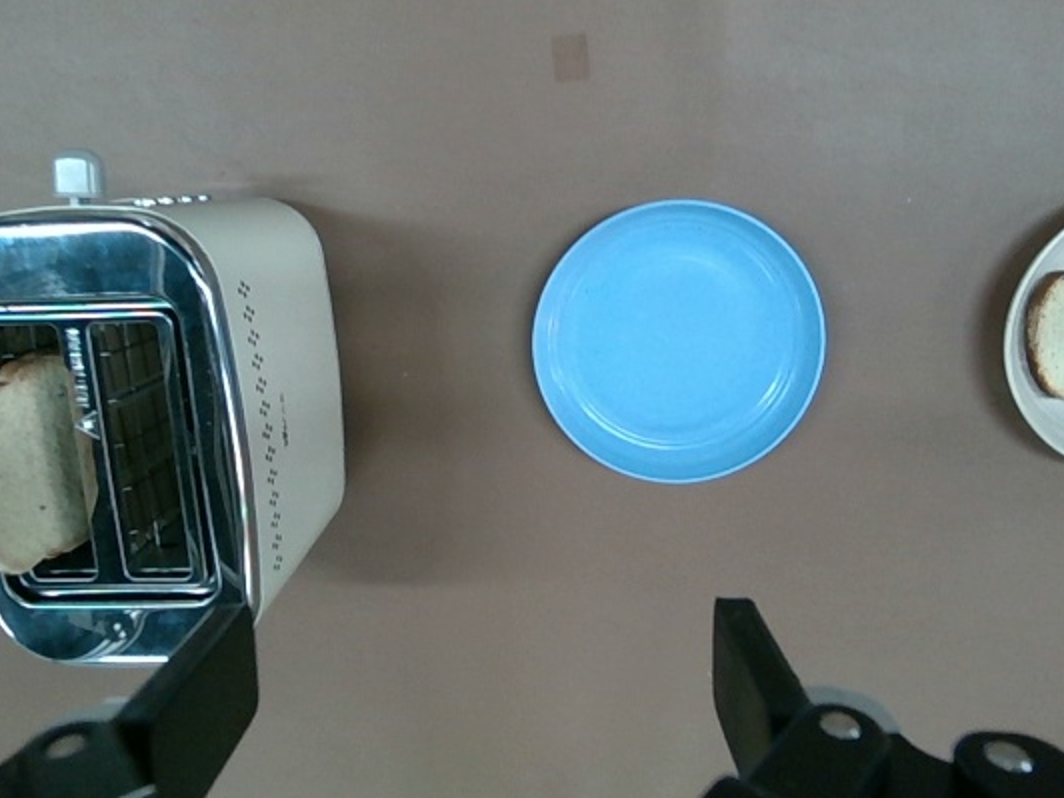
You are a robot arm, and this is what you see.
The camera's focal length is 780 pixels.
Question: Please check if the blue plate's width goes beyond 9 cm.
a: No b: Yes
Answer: b

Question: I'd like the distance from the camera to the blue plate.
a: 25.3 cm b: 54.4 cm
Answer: b

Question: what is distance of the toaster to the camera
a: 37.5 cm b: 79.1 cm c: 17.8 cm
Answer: a

